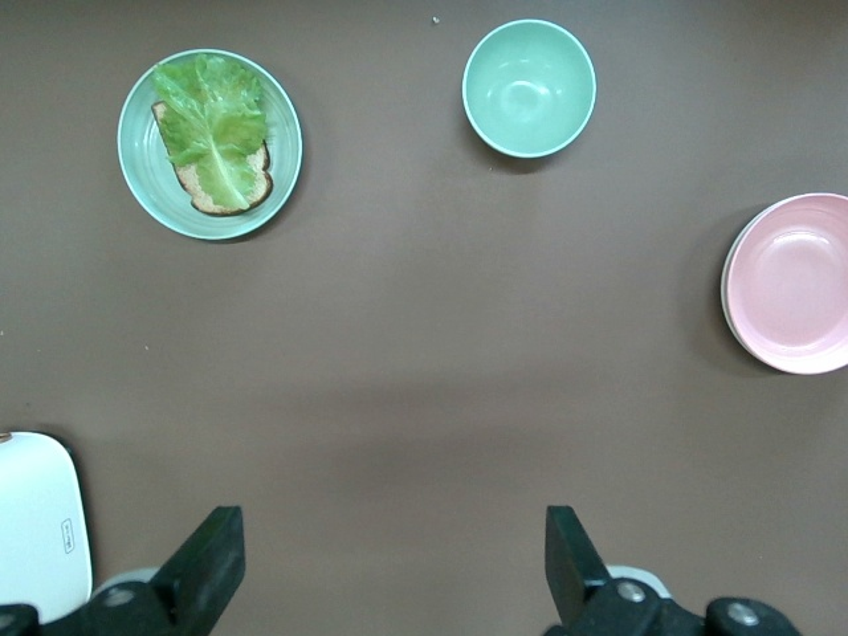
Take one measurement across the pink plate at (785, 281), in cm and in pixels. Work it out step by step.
Real size ~ 18.5 cm
Edge pixels: (785, 200), (785, 370)
Apparent size = 370 - 200 = 170 px
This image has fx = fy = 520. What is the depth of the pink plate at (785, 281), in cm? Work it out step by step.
Depth = focal length * real size / apparent size = 520 * 18.5 / 170 = 56.6 cm
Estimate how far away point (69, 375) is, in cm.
60.1
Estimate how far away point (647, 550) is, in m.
0.61
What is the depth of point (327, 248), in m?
0.58
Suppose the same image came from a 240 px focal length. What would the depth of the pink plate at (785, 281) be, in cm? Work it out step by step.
Depth = focal length * real size / apparent size = 240 * 18.5 / 170 = 26.1 cm
